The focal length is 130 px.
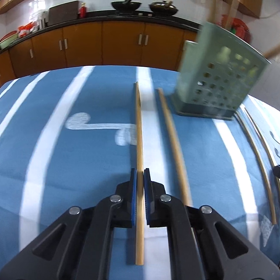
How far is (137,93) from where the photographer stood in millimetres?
213

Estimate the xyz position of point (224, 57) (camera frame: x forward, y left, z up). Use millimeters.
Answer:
(114, -103, 102)

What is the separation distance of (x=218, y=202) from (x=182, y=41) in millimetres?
1393

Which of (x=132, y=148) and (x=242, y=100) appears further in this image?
(x=242, y=100)

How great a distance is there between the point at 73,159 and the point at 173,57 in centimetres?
139.6

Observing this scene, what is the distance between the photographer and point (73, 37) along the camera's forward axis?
834mm

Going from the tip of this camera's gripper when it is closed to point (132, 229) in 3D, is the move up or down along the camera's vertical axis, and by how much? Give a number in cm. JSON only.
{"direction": "down", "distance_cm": 4.5}

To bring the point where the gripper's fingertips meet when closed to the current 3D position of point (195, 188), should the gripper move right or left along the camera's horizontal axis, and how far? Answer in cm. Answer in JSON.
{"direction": "right", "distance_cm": 6.1}

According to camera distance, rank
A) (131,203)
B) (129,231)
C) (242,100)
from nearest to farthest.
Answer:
(131,203)
(129,231)
(242,100)

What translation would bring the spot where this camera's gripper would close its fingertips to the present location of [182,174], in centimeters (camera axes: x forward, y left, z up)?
(0.4, -4.6, -0.1)

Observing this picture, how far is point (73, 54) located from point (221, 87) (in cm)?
135.3

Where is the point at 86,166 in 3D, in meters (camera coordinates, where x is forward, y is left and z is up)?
(0.131, 0.057, -0.028)

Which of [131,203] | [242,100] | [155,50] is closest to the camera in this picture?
[131,203]

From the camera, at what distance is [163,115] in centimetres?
19.2

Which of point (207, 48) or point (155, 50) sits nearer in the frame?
point (207, 48)

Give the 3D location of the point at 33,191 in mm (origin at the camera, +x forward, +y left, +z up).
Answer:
(101, 116, -55)

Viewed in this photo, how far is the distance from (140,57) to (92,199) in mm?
1339

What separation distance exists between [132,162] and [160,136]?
52 mm

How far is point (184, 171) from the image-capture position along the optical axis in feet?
0.45

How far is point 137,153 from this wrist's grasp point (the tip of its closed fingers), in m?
0.03

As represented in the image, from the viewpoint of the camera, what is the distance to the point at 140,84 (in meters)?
0.24

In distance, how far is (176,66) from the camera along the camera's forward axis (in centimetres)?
122.9

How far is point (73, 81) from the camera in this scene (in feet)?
0.74

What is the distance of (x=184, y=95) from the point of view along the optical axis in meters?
0.17

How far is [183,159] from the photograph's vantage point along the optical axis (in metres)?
0.15

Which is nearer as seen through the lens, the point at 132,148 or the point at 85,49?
the point at 132,148

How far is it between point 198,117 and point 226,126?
60mm
